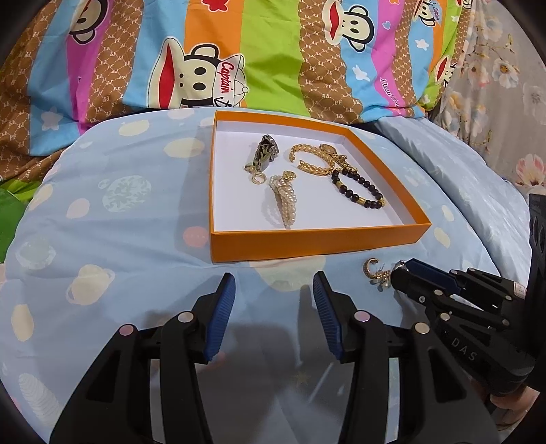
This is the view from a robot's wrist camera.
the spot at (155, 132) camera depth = 24 centimetres
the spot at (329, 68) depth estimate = 41 centimetres
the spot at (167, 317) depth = 10 centimetres
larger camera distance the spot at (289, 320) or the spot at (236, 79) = the spot at (236, 79)
